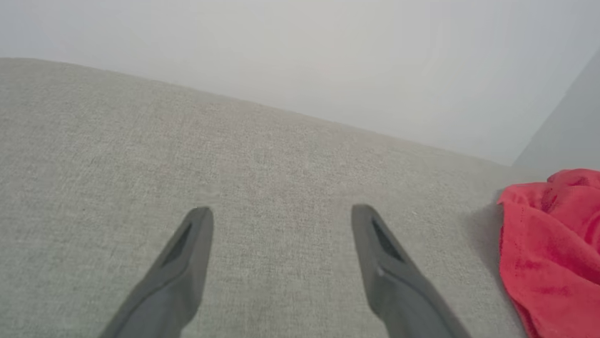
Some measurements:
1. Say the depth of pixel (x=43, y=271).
17.6 centimetres
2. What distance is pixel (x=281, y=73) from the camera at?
58.7 centimetres
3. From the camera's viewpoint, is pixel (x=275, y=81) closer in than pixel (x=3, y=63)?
No
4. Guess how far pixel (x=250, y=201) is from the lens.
25.4 centimetres
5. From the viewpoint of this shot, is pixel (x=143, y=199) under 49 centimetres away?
Yes
